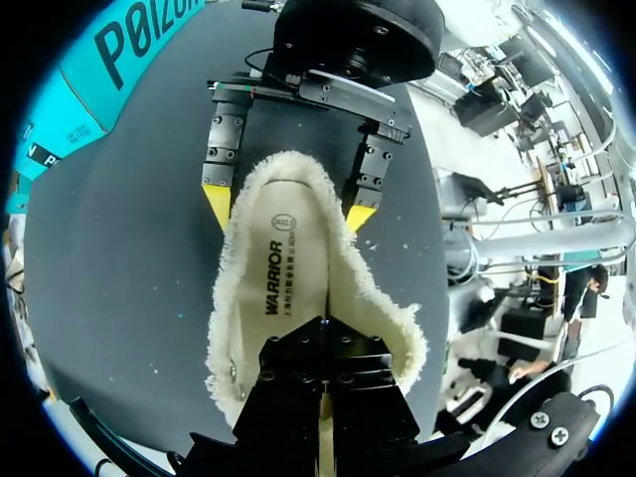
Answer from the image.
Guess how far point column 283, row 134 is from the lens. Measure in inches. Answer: 6.9
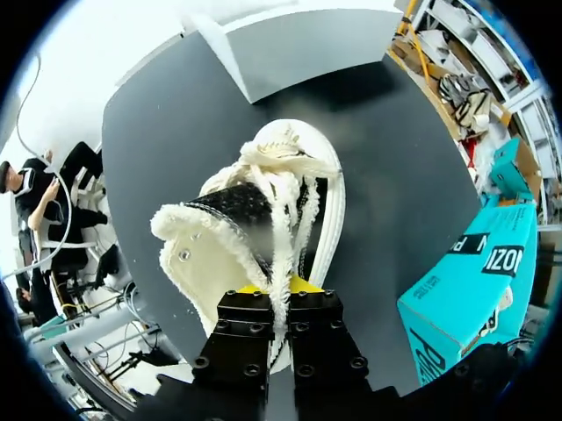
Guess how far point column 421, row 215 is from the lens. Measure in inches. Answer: 9.0
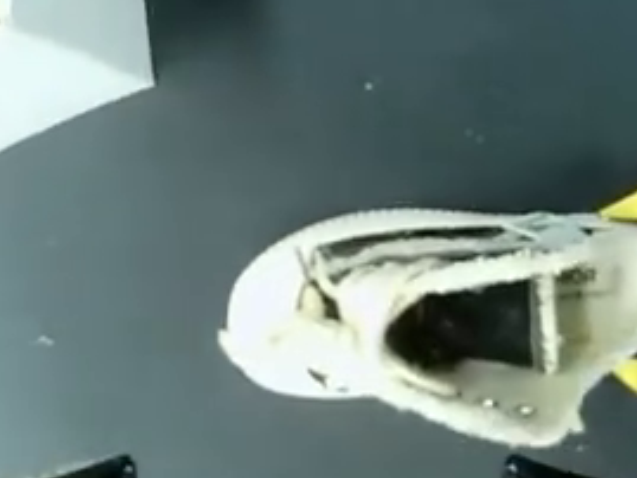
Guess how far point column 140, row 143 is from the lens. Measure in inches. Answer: 12.4
